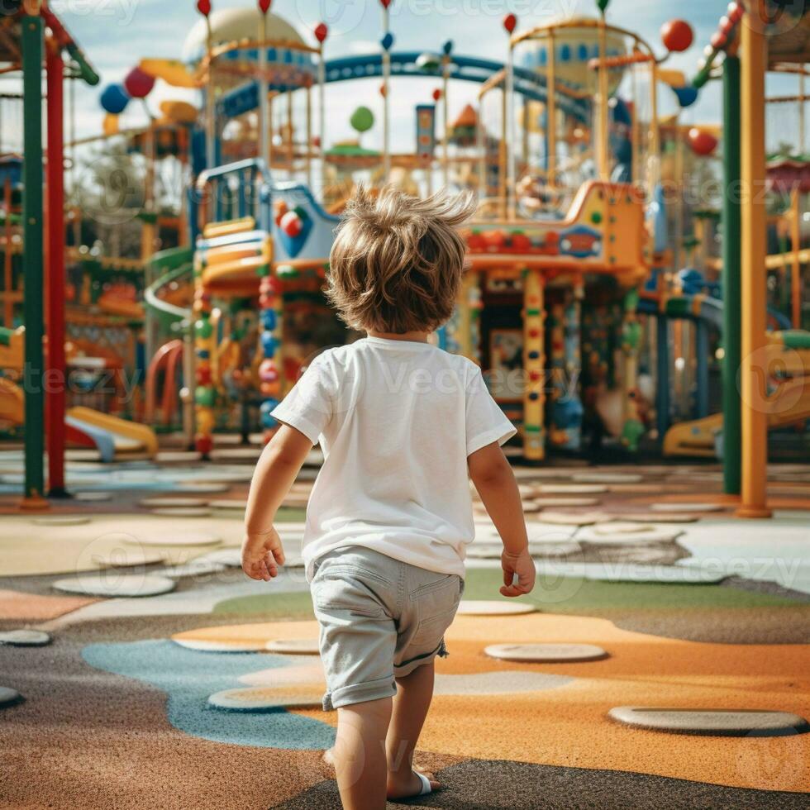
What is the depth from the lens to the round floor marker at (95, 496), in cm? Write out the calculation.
Edge pixels: (73, 496), (111, 496)
True size parallel to the image plane: about 29.2 cm
Size in the image = 111 - 73 = 38 px
Focal length: about 1050 px
Depth = focal length * true size / size in the image = 1050 * 29.2 / 38 = 806.8 cm
